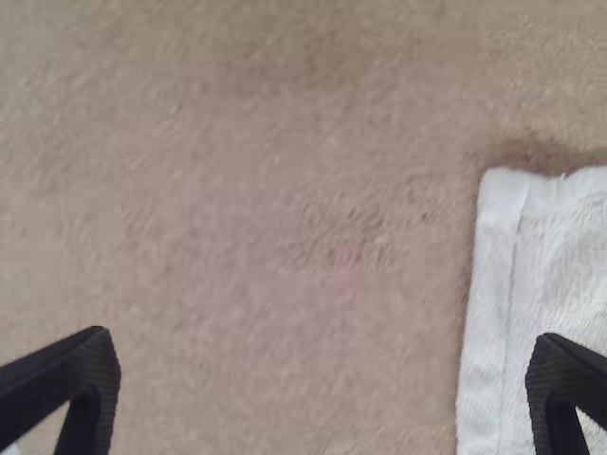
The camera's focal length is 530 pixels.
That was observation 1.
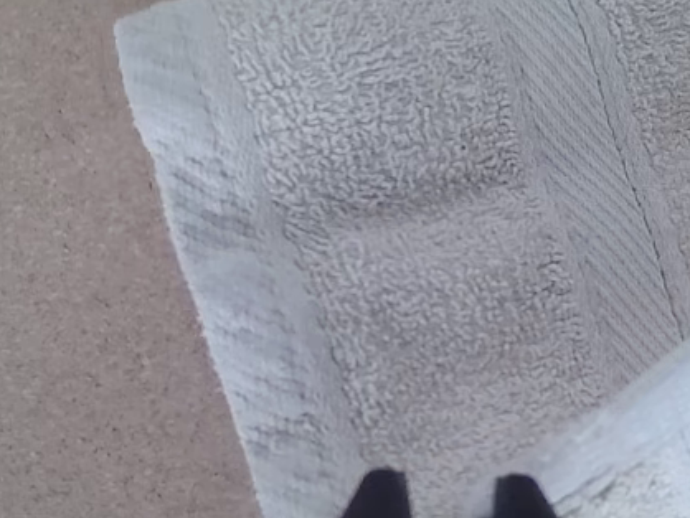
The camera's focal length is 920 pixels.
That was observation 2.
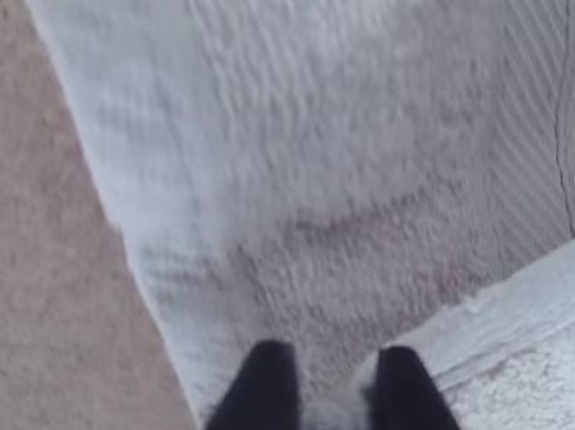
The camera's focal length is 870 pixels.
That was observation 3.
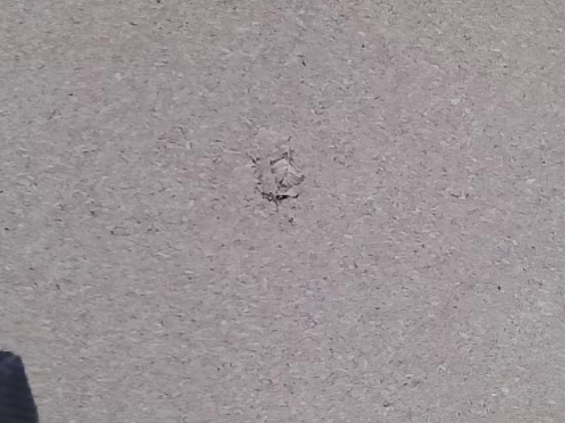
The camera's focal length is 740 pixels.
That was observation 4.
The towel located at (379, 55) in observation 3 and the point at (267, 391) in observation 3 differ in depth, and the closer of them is the point at (267, 391) in observation 3.
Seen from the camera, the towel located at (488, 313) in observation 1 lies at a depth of 14.3 centimeters.
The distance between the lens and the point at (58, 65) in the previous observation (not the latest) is 14.7 centimeters.
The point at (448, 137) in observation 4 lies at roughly 20.0 centimeters from the camera.
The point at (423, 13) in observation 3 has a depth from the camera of 13.9 centimeters.
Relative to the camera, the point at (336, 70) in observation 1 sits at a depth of 13.4 centimeters.
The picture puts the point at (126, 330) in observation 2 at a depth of 20.8 centimeters.
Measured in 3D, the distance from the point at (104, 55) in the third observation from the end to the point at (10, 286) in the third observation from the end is 5.9 centimeters.
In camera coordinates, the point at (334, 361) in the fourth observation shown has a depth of 19.9 centimeters.
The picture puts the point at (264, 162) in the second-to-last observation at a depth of 14.4 centimeters.
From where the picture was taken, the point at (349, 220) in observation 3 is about 15.1 centimeters away.
